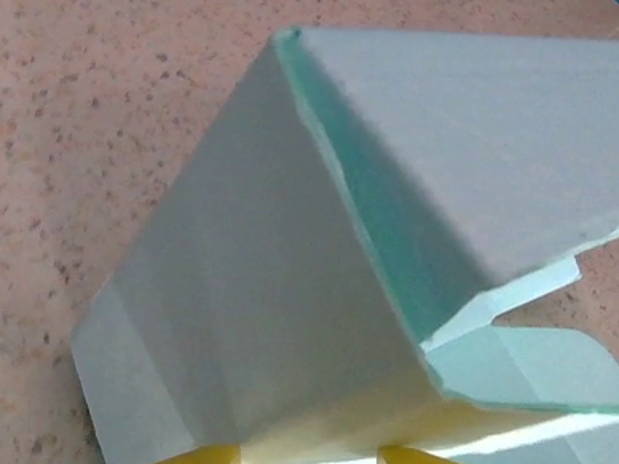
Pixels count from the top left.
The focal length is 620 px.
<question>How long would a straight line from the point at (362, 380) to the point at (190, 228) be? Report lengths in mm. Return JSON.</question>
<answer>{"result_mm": 34}</answer>
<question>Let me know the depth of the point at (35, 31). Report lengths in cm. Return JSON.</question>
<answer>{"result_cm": 20.3}</answer>
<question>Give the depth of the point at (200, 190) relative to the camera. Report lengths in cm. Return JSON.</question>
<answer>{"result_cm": 8.5}</answer>
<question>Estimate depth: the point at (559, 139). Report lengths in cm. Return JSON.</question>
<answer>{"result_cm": 8.6}</answer>
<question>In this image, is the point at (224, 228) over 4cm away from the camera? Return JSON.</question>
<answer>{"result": true}</answer>
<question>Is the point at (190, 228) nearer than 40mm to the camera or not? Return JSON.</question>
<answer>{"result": false}</answer>
